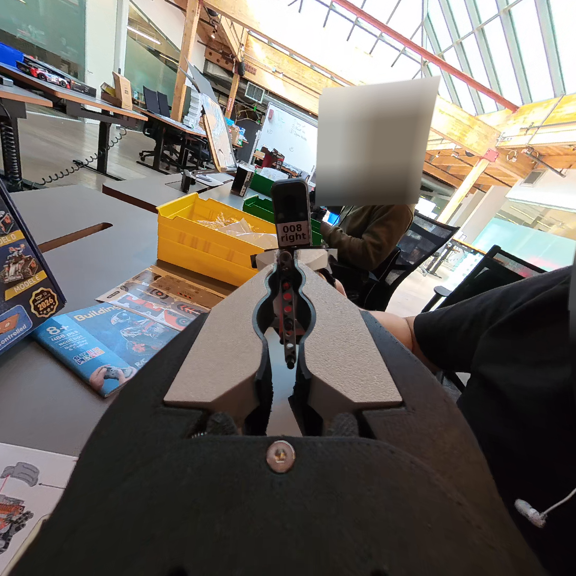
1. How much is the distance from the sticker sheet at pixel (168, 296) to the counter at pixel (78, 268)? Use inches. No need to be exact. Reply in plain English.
Straight line: 5 inches.
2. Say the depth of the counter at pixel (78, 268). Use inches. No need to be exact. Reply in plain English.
Somewhere near 15 inches.
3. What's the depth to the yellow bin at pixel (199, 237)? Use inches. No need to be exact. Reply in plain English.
18 inches from the camera.
